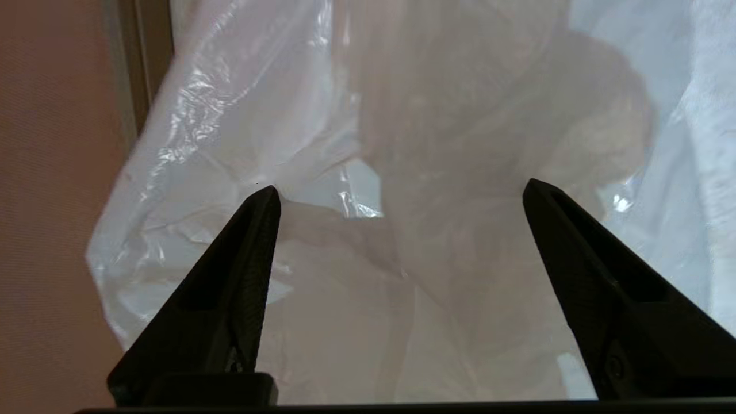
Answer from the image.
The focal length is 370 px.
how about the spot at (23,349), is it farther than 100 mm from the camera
Yes.
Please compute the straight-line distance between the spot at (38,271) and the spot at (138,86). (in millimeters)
It's about 135 mm.
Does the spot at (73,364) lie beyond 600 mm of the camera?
No.
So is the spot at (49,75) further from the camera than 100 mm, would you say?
Yes.
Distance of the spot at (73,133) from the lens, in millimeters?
About 230 mm from the camera.
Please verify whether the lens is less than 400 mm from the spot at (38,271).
Yes.
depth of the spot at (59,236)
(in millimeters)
About 230 mm.
